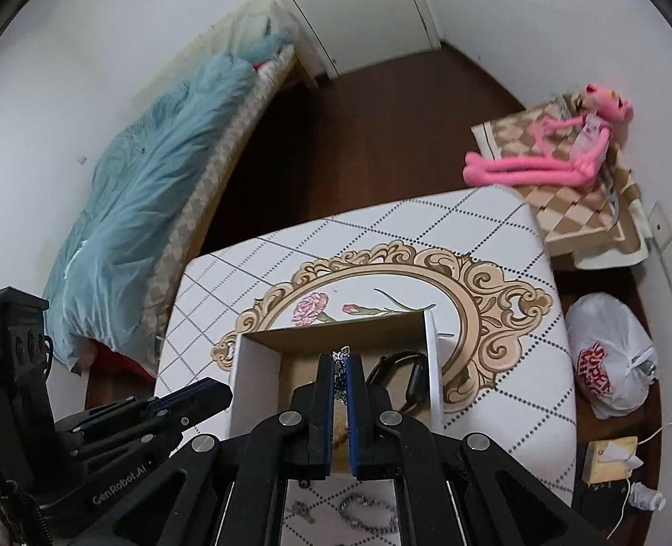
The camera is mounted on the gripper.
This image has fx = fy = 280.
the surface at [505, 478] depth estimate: 4.6 cm.
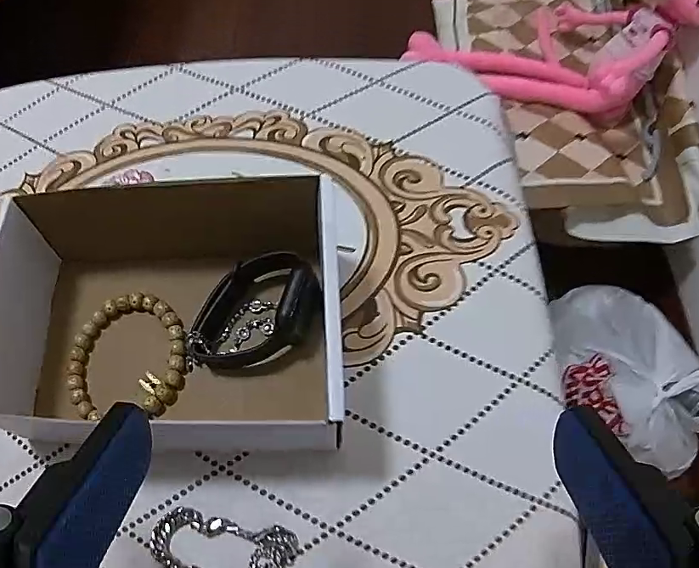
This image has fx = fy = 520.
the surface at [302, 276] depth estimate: 26.3 cm.
